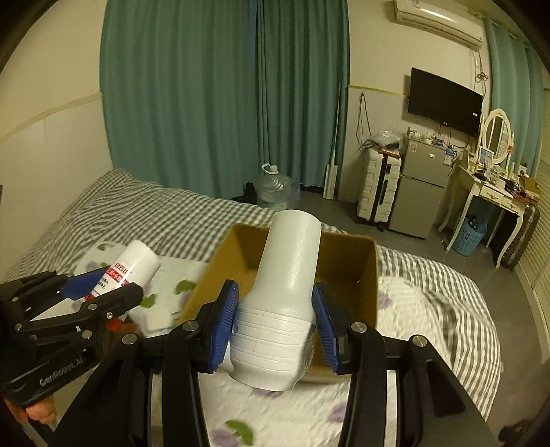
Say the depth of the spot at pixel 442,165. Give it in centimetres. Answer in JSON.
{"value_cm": 117.9}
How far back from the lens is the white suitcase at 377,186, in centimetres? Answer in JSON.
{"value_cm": 148.4}
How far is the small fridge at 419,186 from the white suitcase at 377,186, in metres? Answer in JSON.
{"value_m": 0.353}
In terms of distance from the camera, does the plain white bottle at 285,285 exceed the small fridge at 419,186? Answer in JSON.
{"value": false}
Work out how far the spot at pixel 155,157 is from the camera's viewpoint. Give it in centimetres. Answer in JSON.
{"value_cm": 115.9}
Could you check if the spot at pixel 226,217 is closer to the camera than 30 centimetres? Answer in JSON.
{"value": false}
